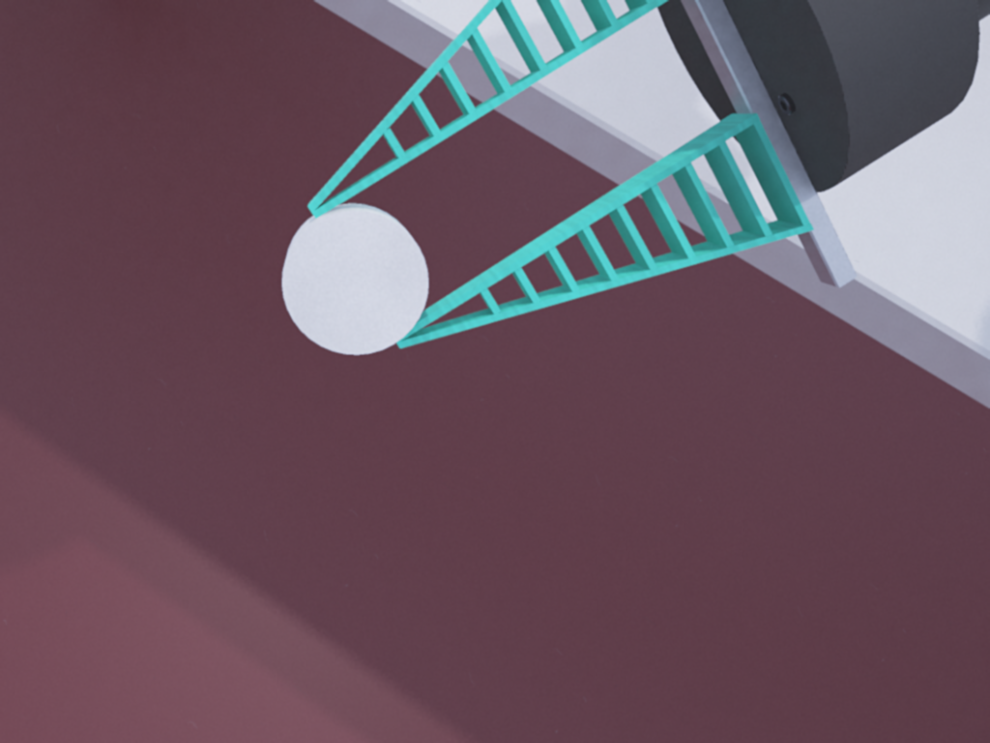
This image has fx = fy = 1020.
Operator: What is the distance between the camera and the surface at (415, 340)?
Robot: Around 24.0 centimetres.
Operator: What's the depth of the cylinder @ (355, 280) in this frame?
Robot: Around 22.8 centimetres.
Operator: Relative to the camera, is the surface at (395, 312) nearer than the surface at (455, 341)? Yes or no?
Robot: Yes.
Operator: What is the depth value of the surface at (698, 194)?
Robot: Around 24.1 centimetres.
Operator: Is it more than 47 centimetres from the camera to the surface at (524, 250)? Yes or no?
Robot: No.
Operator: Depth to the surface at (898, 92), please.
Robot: Around 21.3 centimetres.
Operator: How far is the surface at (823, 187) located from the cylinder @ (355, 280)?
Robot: Around 11.2 centimetres.
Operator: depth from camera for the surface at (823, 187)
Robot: Around 24.2 centimetres.
